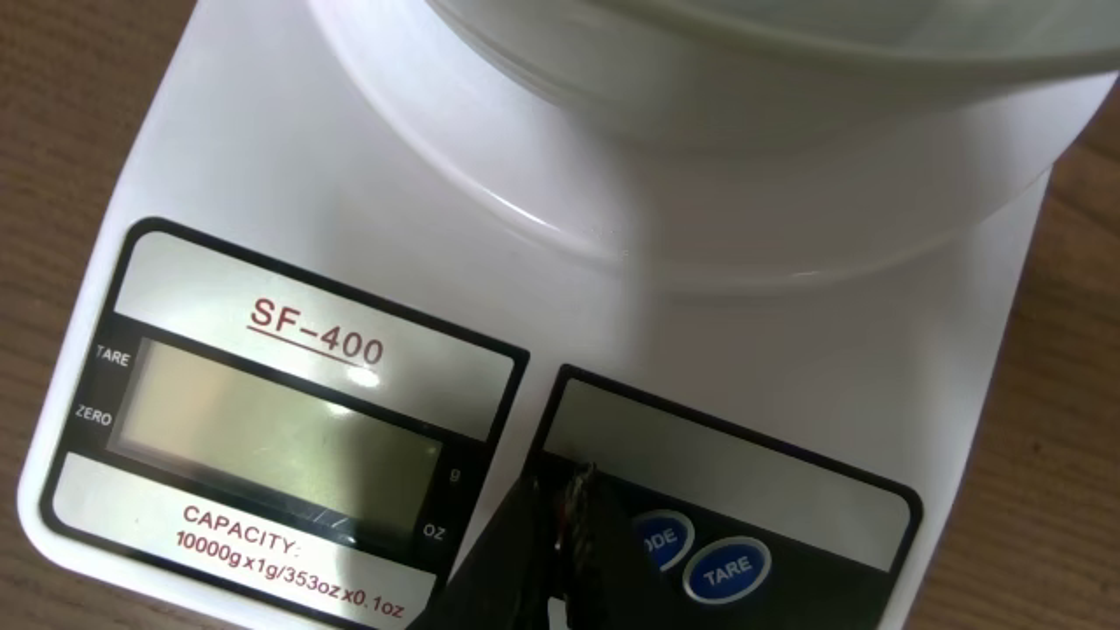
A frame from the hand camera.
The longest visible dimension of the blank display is 2.0 inches.
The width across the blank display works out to 0.7 inches.
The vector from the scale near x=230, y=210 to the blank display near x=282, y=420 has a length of 1.4 inches.
